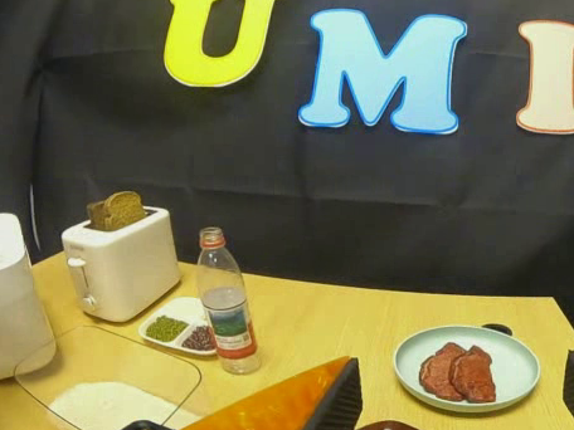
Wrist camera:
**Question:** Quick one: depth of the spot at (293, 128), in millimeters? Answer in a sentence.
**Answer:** The spot at (293, 128) is at a depth of 846 mm.

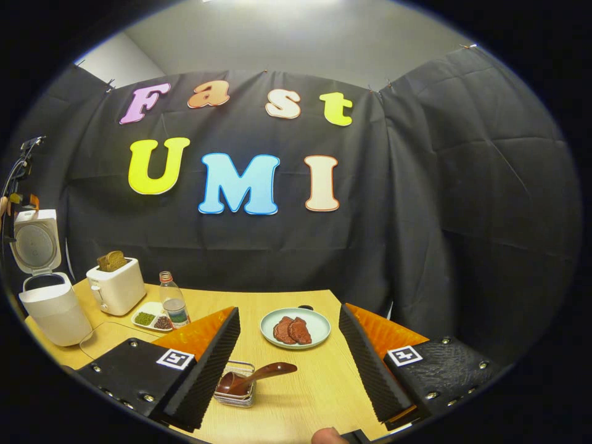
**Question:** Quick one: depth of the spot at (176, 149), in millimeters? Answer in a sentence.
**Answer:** The spot at (176, 149) is at a depth of 720 mm.

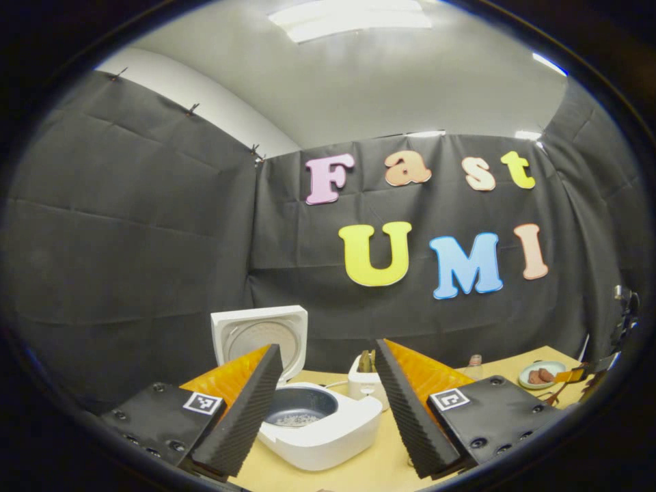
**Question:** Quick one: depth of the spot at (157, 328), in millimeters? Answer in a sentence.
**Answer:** The spot at (157, 328) is at a depth of 584 mm.

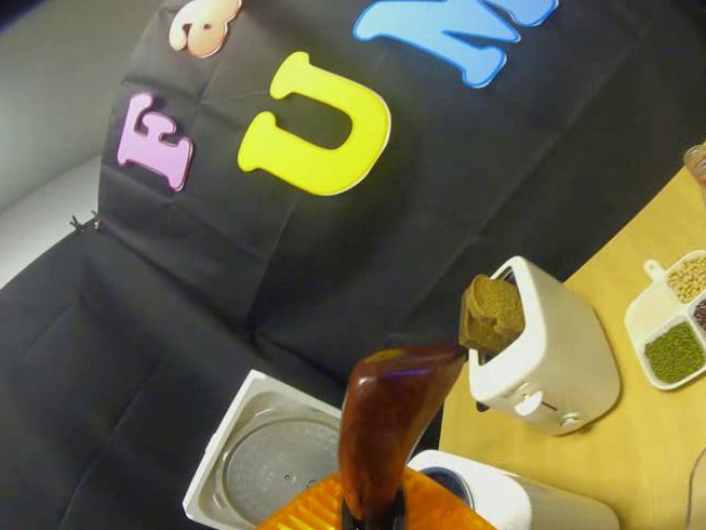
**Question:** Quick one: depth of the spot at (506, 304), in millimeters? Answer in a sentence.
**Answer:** The spot at (506, 304) is at a depth of 385 mm.

